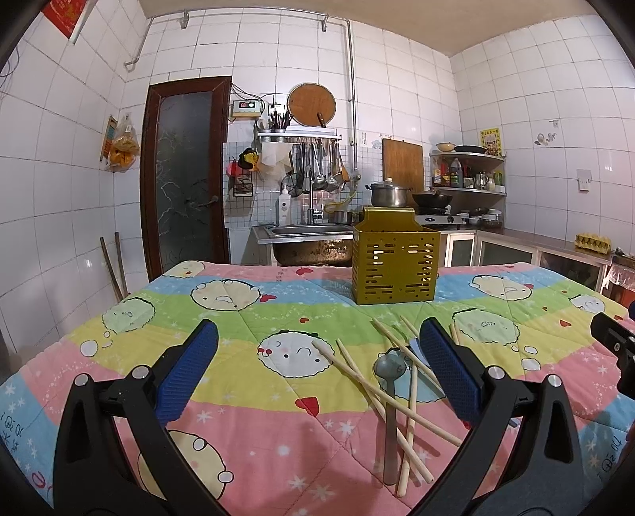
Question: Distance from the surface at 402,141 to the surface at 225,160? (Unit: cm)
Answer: My estimate is 144 cm.

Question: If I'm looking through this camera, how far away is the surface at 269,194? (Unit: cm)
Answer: About 164 cm from the camera.

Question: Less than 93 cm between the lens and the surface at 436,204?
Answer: no

